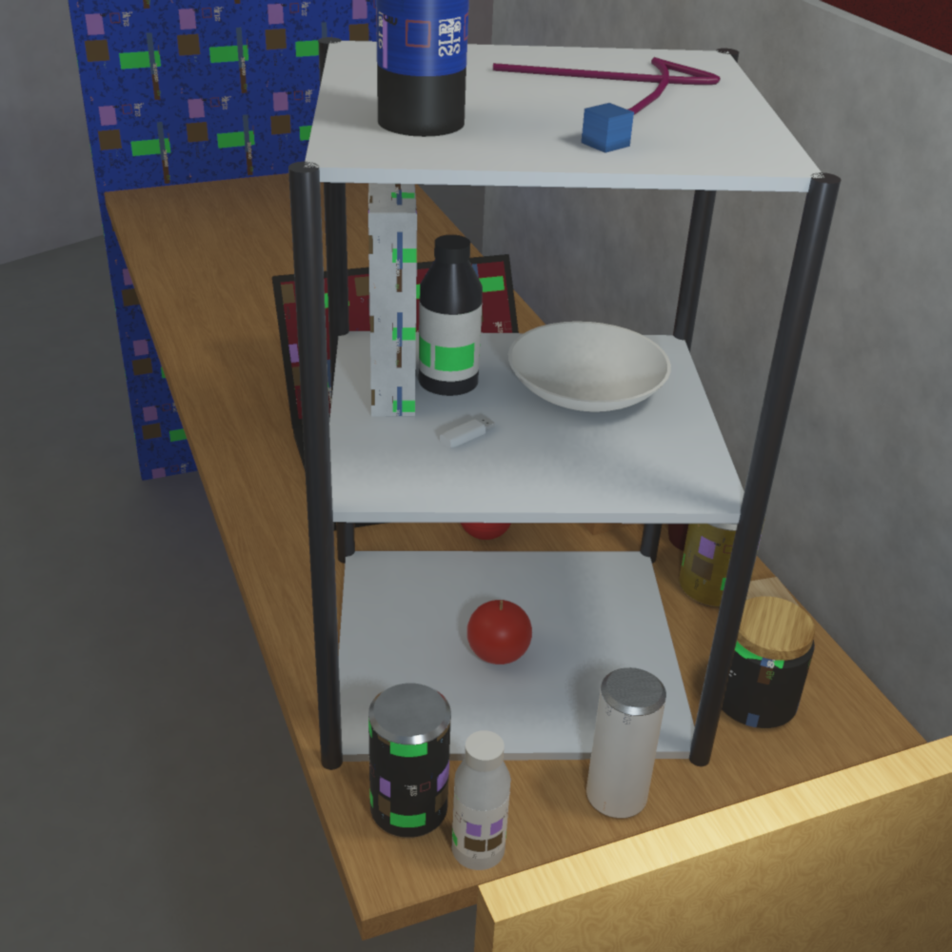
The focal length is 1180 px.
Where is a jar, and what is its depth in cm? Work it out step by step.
Location: (769, 663)
Edges: (757, 726), (785, 600)
Span in the image = √((785 - 757)² + (726 - 600)²) = 129 px
Real span ≈ 12.0 cm
Distance from the camera = focal length · real span / span in the image = 1180 · 12.0 / 129 = 109.8 cm
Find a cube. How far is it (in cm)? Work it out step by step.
Location: (606, 127)
Edges: (582, 125), (631, 130)
Span in the image = √((631 - 582)² + (130 - 125)²) = 49 px
Real span ≈ 3.3 cm
Distance from the camera = focal length · real span / span in the image = 1180 · 3.3 / 49 = 79.5 cm
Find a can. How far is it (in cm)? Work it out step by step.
Location: (408, 759)
Edges: (409, 683), (409, 837)
Span in the image = 837 - 683 = 154 px
Real span ≈ 13.2 cm
Distance from the camera = focal length · real span / span in the image = 1180 · 13.2 / 154 = 101.1 cm
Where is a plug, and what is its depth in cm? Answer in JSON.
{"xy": [466, 432], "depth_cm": 96.7}
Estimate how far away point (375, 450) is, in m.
0.96
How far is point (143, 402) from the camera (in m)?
2.34
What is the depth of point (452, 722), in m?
1.08
